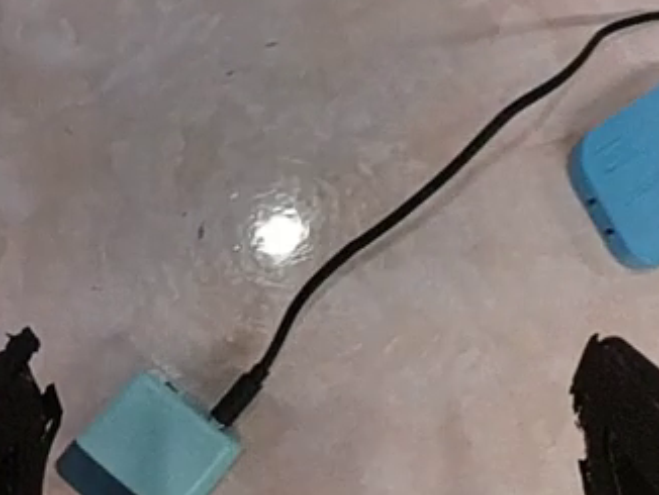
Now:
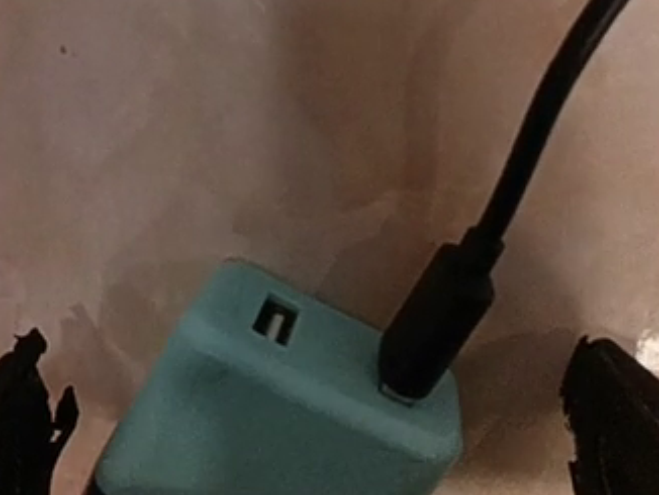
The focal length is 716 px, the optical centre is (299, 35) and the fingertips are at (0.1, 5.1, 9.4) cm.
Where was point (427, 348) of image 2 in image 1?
[232, 410]
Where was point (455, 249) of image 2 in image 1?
[249, 374]
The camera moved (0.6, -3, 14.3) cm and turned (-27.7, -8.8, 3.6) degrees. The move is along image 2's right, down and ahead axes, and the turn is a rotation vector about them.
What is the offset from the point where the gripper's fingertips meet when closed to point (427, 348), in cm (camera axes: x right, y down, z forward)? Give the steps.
Same point in image 1: (232, 410)
Lens distortion: too large to triangulate
Depth by eye ~ 8.3 cm
Right of the camera ~ 1.6 cm
Down from the camera ~ 3.9 cm
Offset = (right, down, depth) - fingertips = (1.6, 3.9, 8.3) - (0.1, 5.1, 9.4) = (1.5, -1.2, -1.1) cm
Between the fingers? maybe
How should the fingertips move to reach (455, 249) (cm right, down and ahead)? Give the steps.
Same point in image 1: (249, 374)
Lens distortion: too large to triangulate
Depth by eye ~ 8.9 cm
Right of the camera ~ 2.0 cm
Down from the camera ~ 2.8 cm
Offset = (right, down, depth) - fingertips = (2.0, 2.8, 8.9) - (0.1, 5.1, 9.4) = (1.9, -2.3, -0.5) cm
Between the fingers? no
